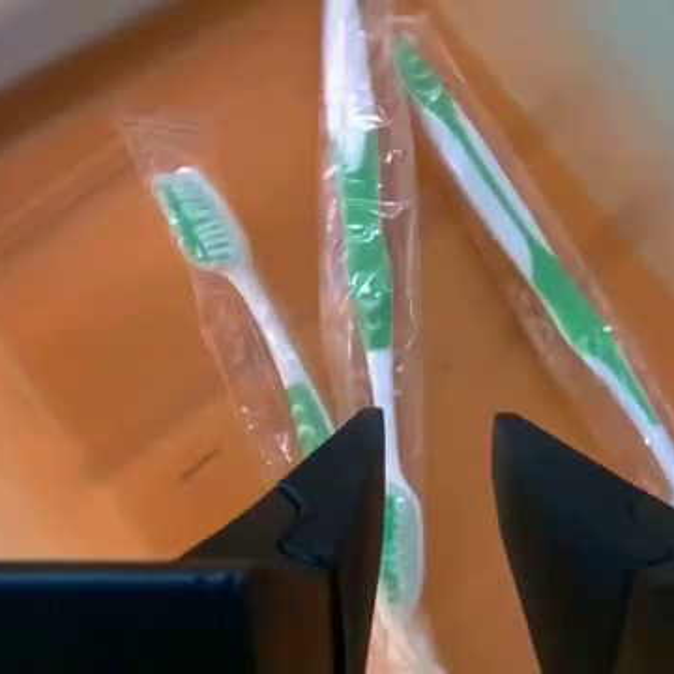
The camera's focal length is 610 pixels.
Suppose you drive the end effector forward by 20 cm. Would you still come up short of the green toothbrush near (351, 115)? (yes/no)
No
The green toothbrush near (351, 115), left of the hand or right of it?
Left
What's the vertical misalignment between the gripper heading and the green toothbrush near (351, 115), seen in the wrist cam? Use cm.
5.7 cm up
